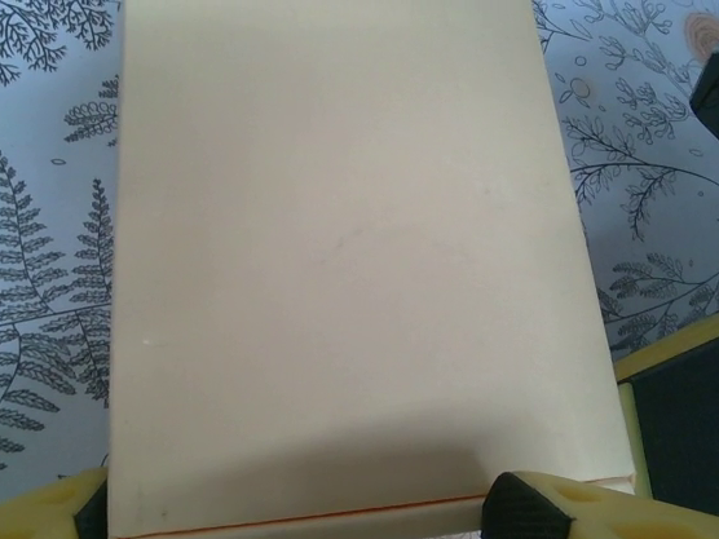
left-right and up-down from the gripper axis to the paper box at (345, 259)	1 centimeter to the right / 4 centimeters up
